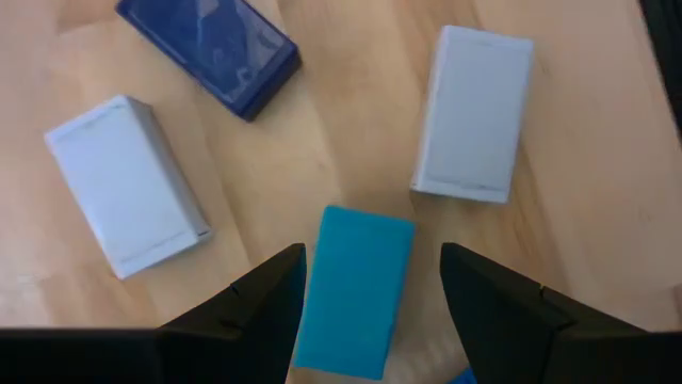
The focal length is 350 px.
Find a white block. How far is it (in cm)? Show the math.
Position in the image: (484, 59)
Opposite edges: (459, 196), (488, 32)
Span in the image = √((488 - 459)² + (196 - 32)²) = 167 px
Real span ≈ 6.1 cm
Depth = focal length × real span / span in the image = 350 × 6.1 / 167 = 12.8 cm
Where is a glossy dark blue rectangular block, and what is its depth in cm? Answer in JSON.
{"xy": [214, 33], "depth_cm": 12.5}
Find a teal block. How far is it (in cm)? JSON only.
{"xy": [363, 250], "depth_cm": 12.7}
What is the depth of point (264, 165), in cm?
14.2
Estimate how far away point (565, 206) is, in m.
0.14
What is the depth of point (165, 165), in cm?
13.0
